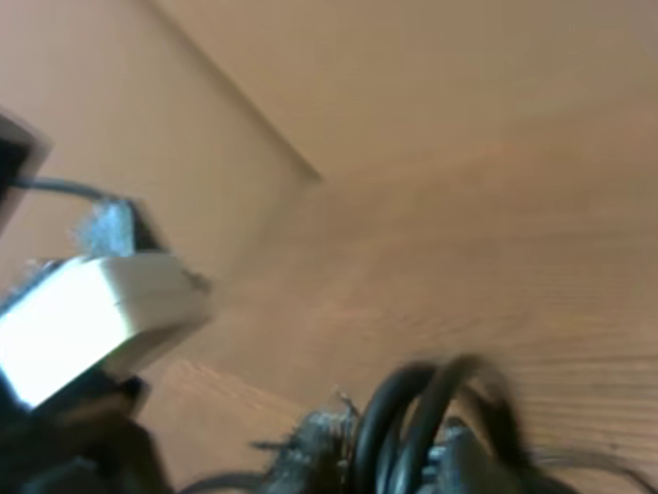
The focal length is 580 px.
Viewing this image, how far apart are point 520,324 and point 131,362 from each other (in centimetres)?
31.4

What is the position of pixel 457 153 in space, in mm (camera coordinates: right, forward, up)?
(159, 693, 115)

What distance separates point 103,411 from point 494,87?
0.527 meters

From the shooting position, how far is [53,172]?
35.14 inches

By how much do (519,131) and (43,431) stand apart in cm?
55.2

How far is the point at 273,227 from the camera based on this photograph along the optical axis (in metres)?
1.034

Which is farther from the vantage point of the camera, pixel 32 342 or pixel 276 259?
pixel 276 259

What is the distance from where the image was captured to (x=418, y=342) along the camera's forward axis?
19.69 inches

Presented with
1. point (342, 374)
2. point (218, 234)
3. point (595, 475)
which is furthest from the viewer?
point (218, 234)

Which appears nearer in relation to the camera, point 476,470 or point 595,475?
point 476,470

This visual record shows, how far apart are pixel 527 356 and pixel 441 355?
0.284ft

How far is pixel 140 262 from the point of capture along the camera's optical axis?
0.561 feet

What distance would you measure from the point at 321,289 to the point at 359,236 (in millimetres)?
85

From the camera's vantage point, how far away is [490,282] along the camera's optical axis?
480 mm

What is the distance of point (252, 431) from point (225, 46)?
564 millimetres

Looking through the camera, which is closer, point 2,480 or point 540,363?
point 2,480

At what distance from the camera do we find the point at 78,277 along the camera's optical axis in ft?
0.531

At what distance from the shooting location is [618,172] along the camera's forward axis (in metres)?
0.450

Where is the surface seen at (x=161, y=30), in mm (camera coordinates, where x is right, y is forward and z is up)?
(-271, 973, 355)

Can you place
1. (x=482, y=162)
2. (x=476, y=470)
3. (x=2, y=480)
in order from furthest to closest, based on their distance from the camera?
(x=482, y=162), (x=2, y=480), (x=476, y=470)

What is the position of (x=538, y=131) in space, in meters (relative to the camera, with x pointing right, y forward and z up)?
(0.222, 0.585, 0.122)

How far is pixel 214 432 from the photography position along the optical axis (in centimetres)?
67.2

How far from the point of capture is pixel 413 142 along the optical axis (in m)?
0.779
